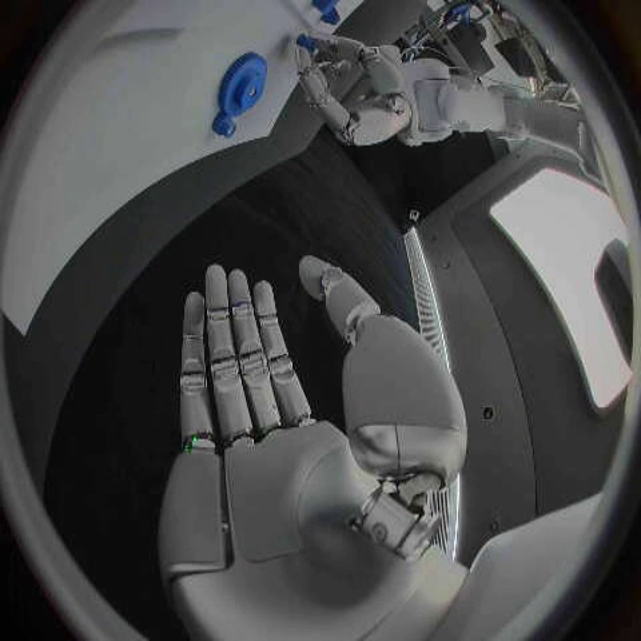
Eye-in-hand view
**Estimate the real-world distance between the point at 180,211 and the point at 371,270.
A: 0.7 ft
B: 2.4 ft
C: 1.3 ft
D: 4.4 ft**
D

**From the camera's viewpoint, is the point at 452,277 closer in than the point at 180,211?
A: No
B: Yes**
A

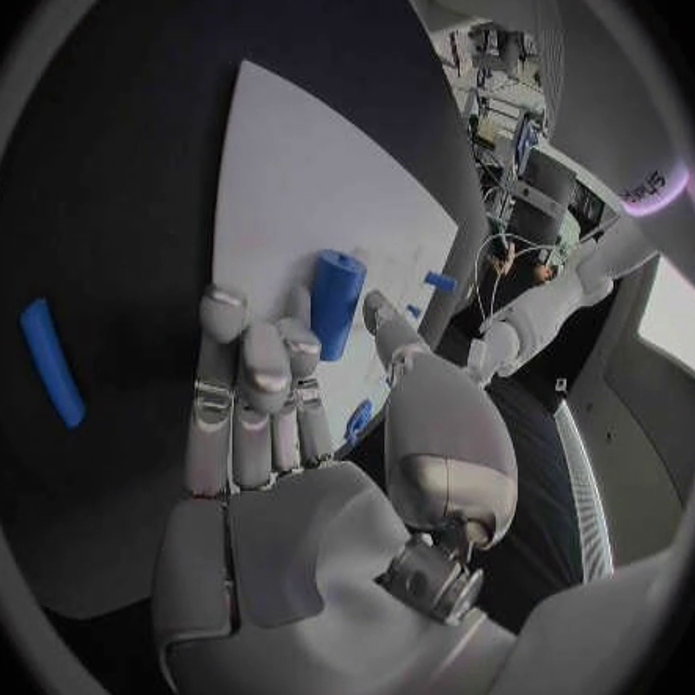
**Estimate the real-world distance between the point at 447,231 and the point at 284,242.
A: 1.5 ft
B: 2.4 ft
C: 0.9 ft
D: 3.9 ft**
C

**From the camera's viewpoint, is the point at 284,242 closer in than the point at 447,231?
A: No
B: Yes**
B

